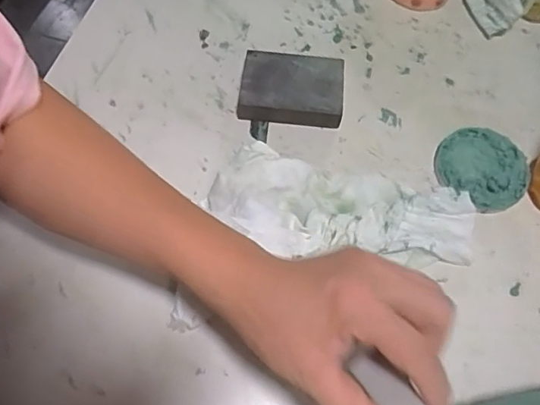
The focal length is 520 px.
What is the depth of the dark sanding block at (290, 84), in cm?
51.3
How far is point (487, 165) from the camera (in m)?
0.473
